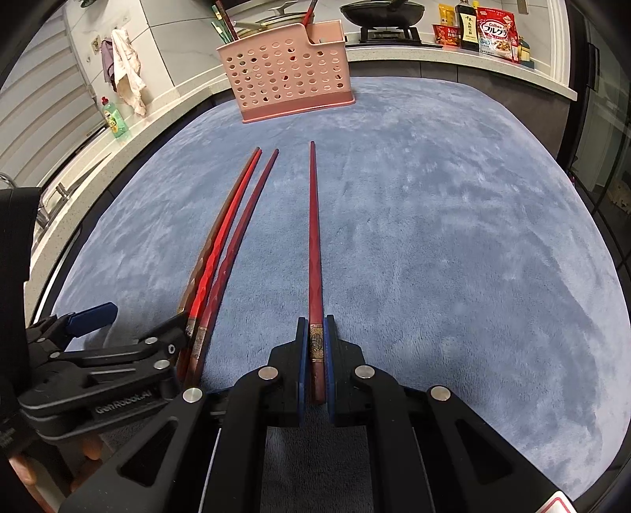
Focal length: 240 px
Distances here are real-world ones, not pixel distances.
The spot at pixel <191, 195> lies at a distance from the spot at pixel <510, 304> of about 29.5 cm.
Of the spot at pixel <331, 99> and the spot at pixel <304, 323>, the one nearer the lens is the spot at pixel <304, 323>.
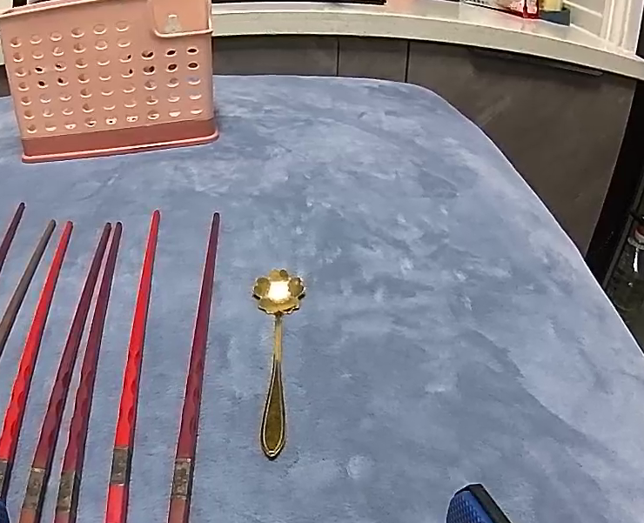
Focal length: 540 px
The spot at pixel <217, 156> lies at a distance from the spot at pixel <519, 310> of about 27.7 cm.
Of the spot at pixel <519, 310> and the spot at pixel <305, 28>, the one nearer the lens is the spot at pixel <519, 310>.
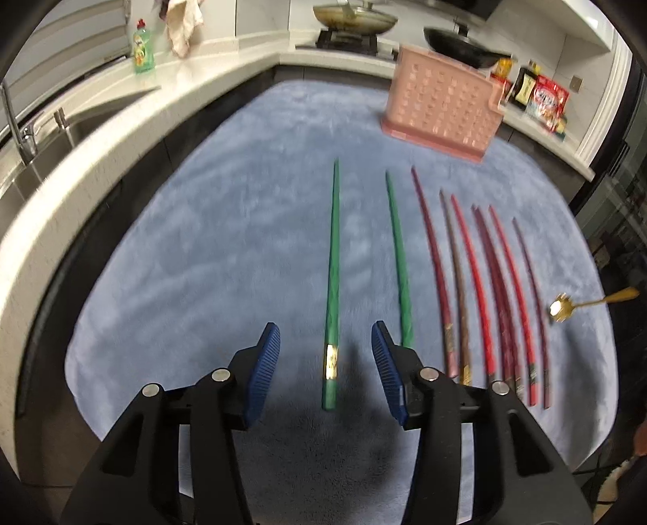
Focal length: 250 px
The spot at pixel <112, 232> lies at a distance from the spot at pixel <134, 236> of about 6.8 cm.
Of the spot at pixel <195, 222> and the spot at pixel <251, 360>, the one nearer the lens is the spot at pixel <251, 360>.
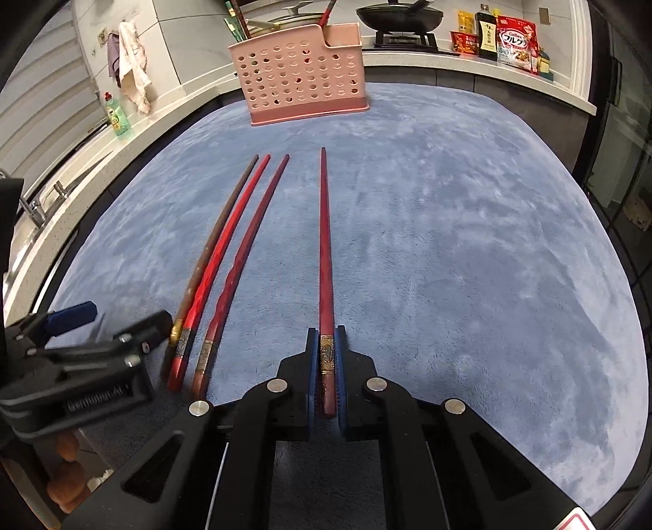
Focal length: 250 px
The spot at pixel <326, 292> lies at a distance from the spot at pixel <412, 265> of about 5.3 cm.
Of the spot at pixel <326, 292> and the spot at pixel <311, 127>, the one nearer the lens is the spot at pixel <326, 292>.
